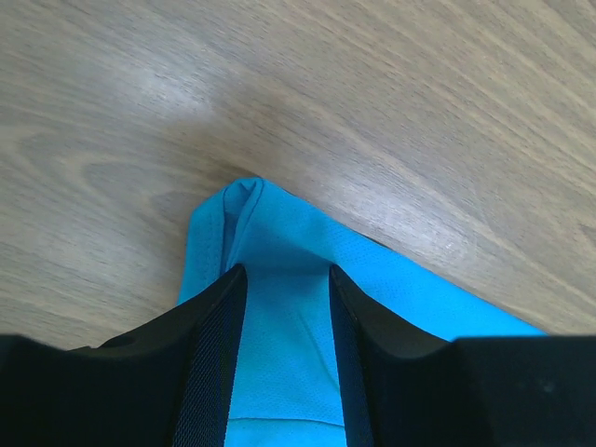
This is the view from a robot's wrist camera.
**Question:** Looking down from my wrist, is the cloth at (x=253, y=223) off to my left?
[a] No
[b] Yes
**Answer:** [b] Yes

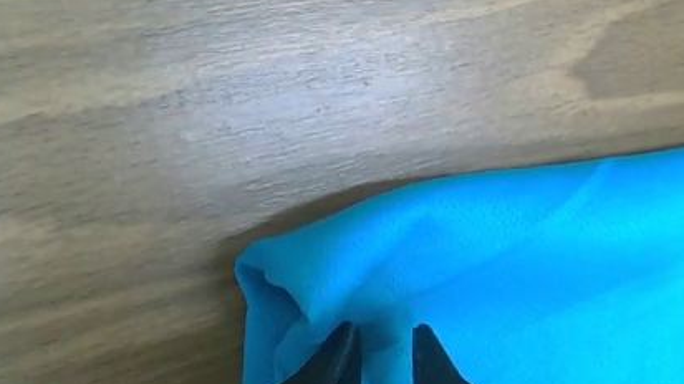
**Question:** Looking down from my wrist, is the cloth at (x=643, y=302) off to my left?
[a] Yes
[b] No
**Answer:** [b] No

